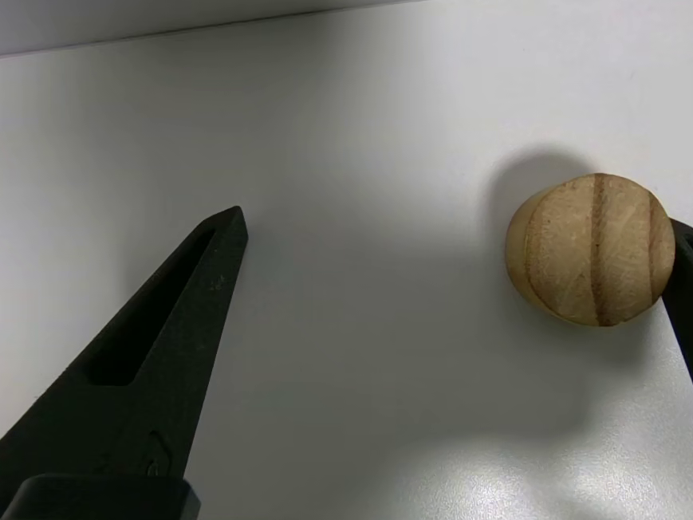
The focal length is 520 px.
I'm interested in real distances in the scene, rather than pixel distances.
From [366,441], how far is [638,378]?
0.072 meters

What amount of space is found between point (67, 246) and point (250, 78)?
6.6cm

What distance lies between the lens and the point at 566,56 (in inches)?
5.35

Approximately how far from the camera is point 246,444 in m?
0.134

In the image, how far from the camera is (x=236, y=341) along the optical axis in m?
0.137

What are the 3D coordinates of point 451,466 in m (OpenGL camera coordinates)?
(0.027, -0.052, -0.130)

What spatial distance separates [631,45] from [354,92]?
0.077 m

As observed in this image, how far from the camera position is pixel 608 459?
5.09 inches

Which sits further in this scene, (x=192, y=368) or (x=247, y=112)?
(x=247, y=112)

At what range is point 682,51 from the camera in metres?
0.133

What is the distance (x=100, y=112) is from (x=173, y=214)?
35 mm

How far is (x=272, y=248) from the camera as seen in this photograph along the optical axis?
13.8cm

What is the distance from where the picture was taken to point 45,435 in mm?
74

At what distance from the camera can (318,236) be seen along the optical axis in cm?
13.7

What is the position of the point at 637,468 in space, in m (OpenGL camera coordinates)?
(0.076, -0.055, -0.128)

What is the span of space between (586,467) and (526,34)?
4.61 inches

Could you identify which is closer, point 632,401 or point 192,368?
point 192,368

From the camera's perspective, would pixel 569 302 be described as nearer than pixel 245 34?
Yes

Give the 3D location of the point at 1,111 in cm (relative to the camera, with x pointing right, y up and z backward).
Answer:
(-9.3, 4.0, -15.0)

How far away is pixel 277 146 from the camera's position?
14.0cm

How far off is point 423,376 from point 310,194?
55mm
